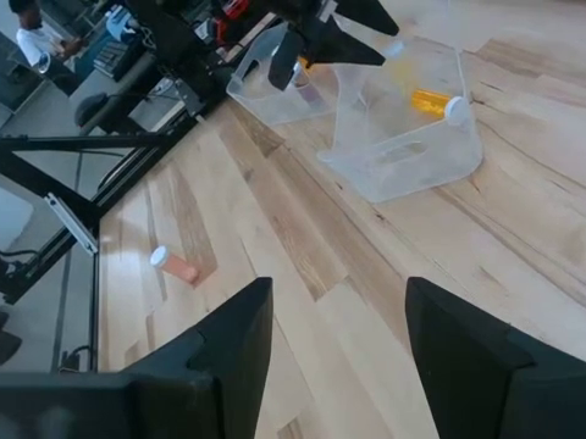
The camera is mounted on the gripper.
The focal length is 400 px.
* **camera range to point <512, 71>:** 0.394 meters
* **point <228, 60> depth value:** 0.806 meters
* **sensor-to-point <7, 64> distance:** 4.264 meters
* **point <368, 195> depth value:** 0.396 meters
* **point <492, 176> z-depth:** 0.343 meters
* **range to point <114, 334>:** 0.569 meters
